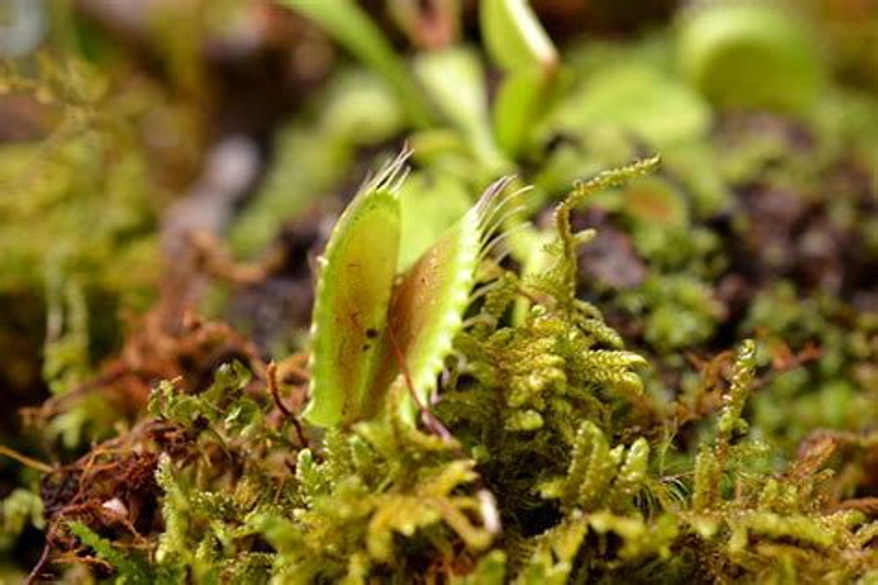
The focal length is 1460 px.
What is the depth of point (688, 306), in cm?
14.1
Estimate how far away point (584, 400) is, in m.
0.11
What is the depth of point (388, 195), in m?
0.11
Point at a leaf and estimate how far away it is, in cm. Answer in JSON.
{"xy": [354, 304], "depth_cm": 11.0}
